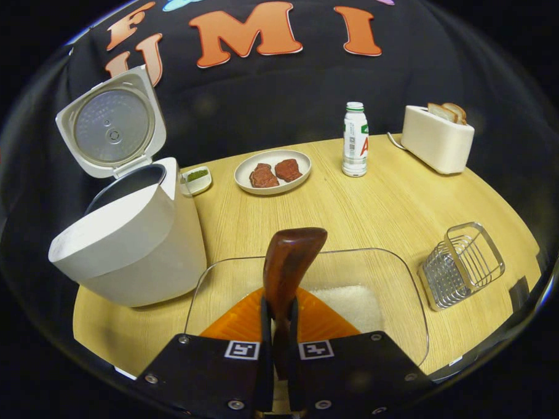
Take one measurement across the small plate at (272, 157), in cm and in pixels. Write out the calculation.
Actual size ≈ 20.8 cm
Edges: (235, 180), (311, 164)
Size in the image = sqrt((311 - 235)^2 + (180 - 164)^2) = 78 px
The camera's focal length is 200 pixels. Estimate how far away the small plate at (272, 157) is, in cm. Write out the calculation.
Distance = focal length * actual size / size in the image = 200 * 20.8 / 78 = 53.3 cm
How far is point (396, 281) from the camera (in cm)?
21.7
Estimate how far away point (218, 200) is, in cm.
48.2
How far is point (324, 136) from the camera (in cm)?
72.8
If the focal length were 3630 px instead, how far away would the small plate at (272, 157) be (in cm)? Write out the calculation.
Distance = focal length * actual size / size in the image = 3630 * 20.8 / 78 = 968.0 cm
